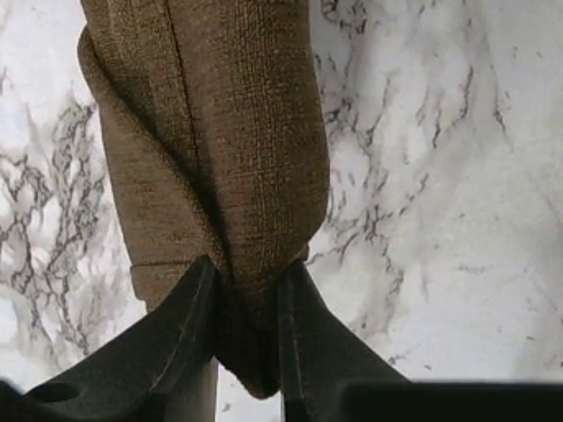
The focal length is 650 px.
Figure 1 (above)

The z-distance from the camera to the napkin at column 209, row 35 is 13 cm.
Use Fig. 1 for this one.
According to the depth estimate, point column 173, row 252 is 16 cm from the camera.
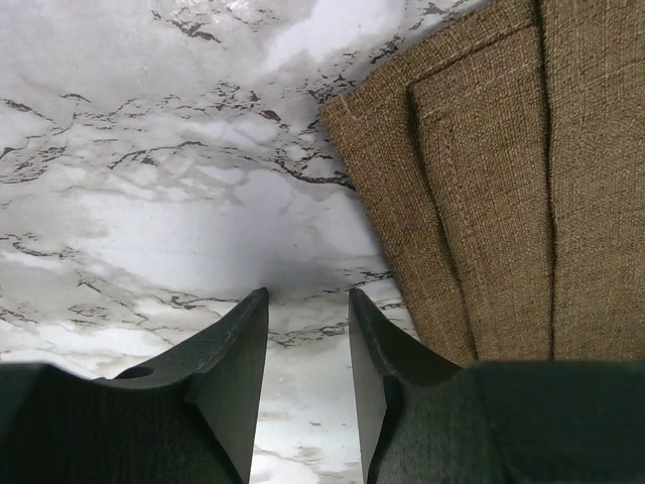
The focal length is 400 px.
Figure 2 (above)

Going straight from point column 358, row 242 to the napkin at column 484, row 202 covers 4 cm.
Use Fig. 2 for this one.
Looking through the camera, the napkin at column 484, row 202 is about 13 cm away.
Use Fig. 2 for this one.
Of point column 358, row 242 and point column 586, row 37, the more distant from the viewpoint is point column 358, row 242.
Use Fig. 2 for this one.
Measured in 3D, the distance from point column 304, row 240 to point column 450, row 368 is 7 cm.
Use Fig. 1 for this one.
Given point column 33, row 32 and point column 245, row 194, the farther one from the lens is point column 33, row 32.
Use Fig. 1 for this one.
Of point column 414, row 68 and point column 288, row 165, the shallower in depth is point column 288, row 165.
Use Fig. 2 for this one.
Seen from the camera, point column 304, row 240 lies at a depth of 14 cm.
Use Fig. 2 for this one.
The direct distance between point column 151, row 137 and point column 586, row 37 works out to 12 cm.
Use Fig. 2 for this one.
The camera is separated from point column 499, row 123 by 12 cm.
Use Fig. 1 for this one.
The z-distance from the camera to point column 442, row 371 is 26 cm.
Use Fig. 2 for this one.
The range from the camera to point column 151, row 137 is 12 cm.
